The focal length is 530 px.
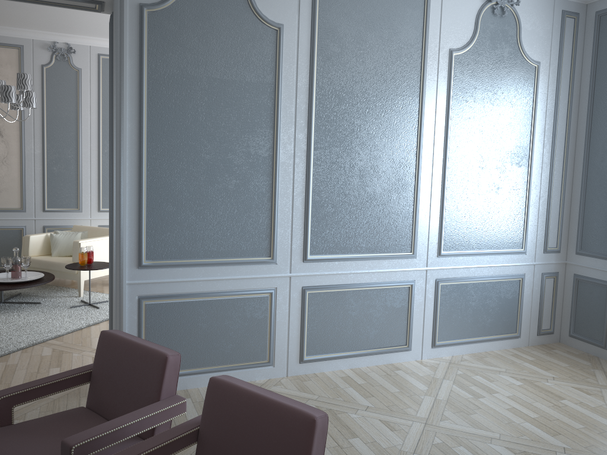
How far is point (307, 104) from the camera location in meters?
3.24

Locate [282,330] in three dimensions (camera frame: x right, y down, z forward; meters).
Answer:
(-0.13, 0.71, 3.32)

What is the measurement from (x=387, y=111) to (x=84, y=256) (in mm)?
3056

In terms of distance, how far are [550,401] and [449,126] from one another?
73.2 inches

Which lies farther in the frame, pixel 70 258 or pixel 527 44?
pixel 70 258

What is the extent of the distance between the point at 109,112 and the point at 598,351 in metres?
3.81

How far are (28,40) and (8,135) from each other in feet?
3.50

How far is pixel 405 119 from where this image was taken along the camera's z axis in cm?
351

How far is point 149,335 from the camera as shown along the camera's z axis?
3.01 meters

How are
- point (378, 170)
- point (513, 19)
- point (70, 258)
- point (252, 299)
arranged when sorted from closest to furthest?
point (252, 299), point (378, 170), point (513, 19), point (70, 258)

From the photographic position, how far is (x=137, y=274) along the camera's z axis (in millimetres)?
2951

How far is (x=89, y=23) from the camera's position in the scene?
5409mm

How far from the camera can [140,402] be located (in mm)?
1966

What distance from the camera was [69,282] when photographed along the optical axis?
18.9ft

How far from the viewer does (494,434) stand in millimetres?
2707

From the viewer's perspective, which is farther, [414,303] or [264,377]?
[414,303]

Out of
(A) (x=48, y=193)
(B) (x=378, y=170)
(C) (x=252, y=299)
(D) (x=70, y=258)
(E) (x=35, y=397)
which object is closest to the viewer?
(E) (x=35, y=397)

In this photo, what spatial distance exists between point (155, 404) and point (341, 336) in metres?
1.79

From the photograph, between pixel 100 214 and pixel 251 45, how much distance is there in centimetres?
395

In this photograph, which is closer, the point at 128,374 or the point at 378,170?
the point at 128,374

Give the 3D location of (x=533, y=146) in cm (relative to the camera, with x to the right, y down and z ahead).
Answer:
(173, -54, 394)

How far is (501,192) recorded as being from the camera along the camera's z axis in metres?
3.89

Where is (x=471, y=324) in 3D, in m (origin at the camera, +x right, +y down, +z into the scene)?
(1.25, 0.79, 3.90)
